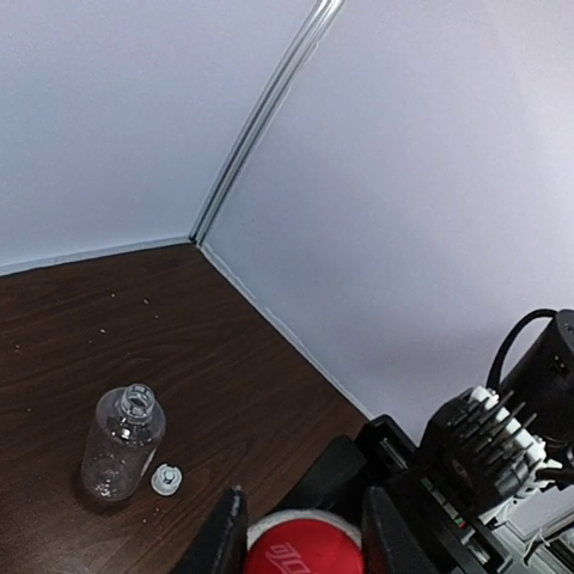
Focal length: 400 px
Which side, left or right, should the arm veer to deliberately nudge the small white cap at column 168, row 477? Left
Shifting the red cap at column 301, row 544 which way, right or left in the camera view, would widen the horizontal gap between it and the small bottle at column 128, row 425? Right
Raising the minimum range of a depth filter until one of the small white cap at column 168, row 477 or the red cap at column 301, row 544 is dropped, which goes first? The red cap
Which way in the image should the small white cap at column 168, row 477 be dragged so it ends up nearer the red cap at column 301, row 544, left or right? Right
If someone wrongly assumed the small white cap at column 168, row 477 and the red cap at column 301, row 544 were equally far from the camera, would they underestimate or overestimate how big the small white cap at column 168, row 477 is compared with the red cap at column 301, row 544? Underestimate
